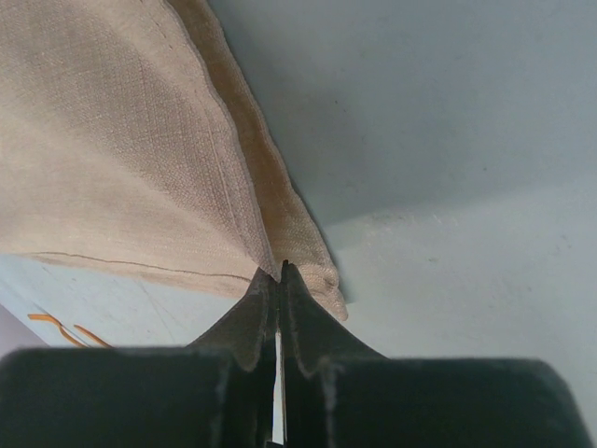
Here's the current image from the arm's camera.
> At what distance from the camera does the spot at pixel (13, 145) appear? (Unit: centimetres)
Close to 22.5 centimetres.
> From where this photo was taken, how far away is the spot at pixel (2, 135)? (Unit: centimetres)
22.4 centimetres.
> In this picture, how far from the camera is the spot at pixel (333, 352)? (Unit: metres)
0.074 metres from the camera.
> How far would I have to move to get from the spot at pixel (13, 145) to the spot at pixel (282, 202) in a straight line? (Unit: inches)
Around 7.1 inches.
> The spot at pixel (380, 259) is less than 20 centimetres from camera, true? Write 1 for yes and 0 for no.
1
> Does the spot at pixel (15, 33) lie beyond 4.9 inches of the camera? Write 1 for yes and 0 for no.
1
